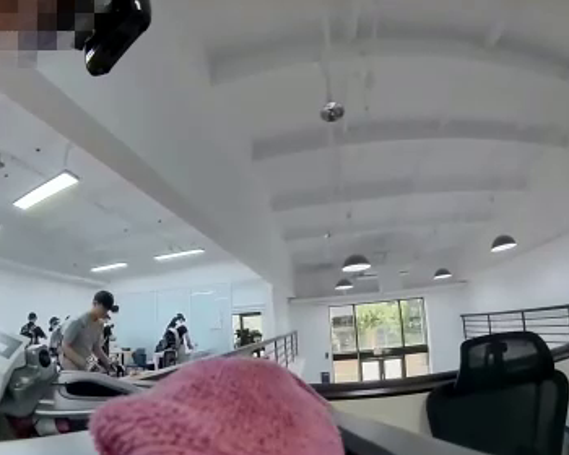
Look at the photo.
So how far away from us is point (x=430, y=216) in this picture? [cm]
I'd say 521.6 centimeters.
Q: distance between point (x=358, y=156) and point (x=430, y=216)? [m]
They're about 2.735 meters apart.
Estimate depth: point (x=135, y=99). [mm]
Estimated at 1277 millimeters.
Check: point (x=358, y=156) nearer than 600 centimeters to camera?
yep
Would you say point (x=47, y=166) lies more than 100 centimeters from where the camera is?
yep
